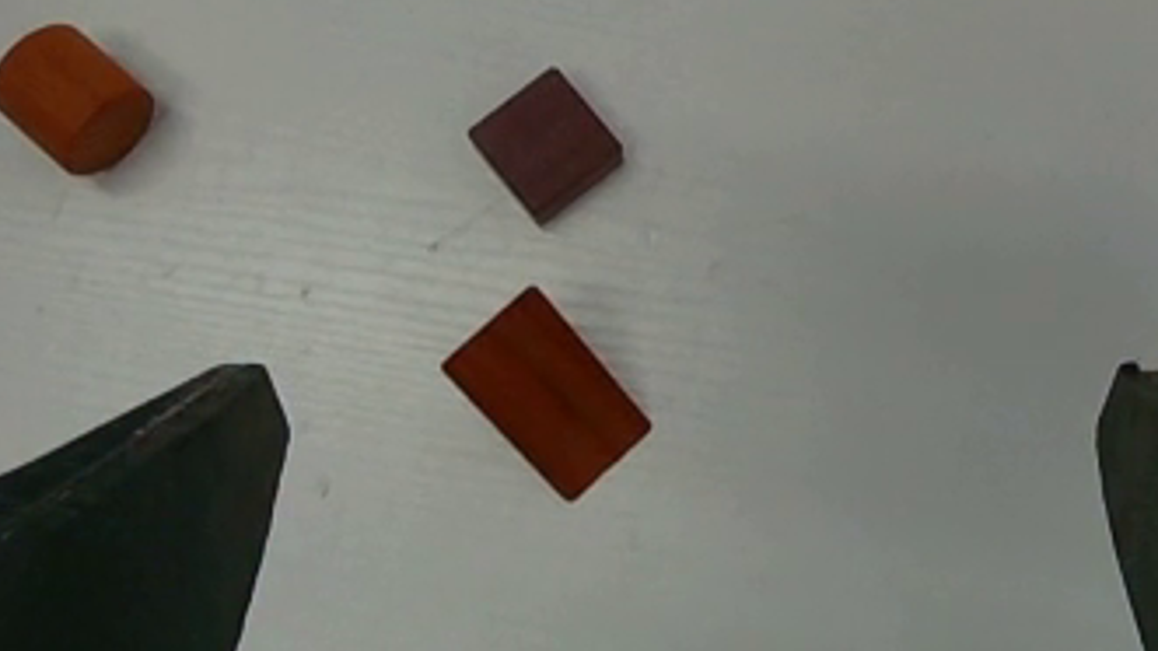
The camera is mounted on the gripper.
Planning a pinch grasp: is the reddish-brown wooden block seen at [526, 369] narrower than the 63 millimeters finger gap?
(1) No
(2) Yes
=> 2
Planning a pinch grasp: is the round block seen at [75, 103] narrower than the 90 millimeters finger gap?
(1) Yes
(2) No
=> 1
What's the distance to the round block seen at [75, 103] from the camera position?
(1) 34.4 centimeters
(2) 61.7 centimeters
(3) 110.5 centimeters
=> 1
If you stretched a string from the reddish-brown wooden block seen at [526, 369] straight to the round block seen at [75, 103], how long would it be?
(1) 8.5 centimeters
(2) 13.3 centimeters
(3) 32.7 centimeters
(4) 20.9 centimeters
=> 2
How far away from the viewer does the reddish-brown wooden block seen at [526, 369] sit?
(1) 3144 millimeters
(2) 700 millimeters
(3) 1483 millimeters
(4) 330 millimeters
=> 4
